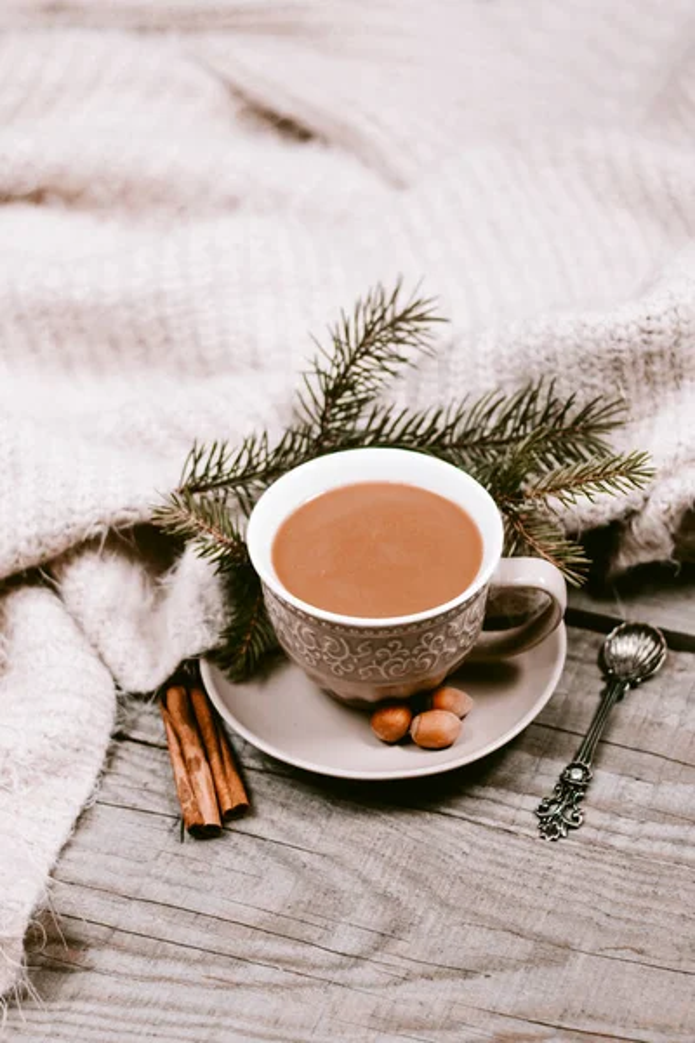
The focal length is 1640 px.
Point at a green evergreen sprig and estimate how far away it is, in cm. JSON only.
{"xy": [357, 414], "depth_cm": 71.7}
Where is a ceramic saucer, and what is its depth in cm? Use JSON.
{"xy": [351, 734], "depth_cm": 65.6}
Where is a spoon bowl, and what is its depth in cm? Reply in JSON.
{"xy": [633, 652], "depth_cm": 70.0}
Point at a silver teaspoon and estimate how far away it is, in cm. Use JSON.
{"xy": [621, 677], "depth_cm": 69.1}
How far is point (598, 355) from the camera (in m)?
0.723
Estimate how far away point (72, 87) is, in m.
0.849
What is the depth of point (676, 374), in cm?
72.5
